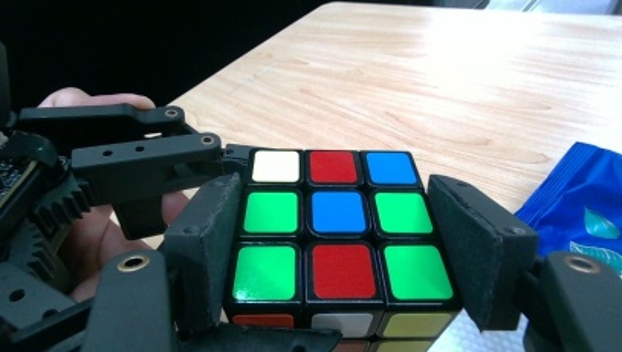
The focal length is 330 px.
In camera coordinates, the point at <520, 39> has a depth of 36.8 cm.
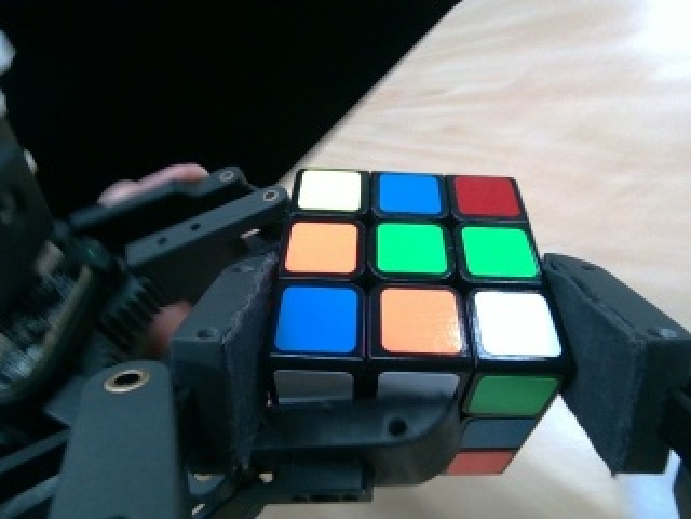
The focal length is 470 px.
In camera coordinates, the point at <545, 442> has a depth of 18.8 cm.
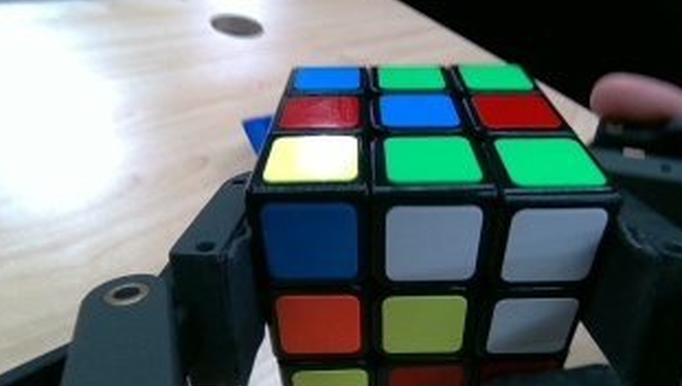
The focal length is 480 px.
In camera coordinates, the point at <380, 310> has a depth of 8.1 cm.
